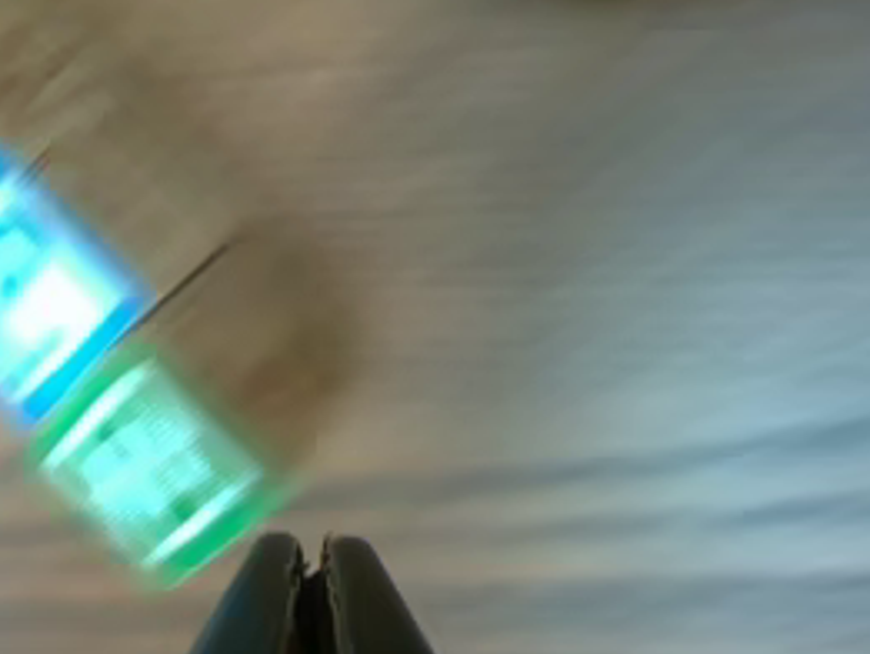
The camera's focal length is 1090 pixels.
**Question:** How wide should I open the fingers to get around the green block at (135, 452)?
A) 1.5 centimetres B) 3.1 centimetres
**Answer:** B) 3.1 centimetres

